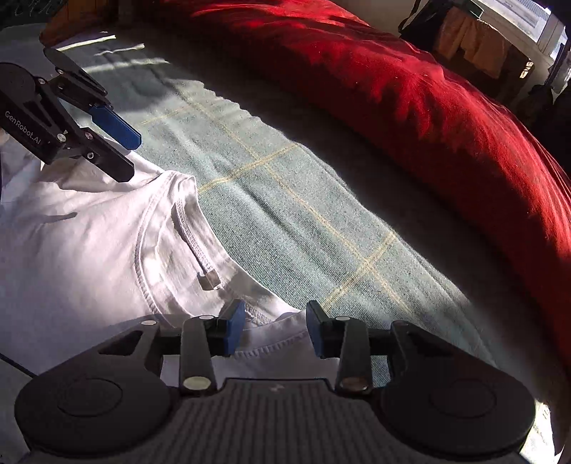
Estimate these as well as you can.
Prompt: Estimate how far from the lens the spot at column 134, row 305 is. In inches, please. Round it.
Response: 7 inches

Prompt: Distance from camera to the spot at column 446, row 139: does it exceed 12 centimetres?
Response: yes

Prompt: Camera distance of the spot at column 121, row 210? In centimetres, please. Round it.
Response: 22 centimetres

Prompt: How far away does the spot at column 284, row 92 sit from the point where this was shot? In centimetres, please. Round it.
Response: 38 centimetres

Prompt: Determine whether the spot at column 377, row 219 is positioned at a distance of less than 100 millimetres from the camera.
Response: no

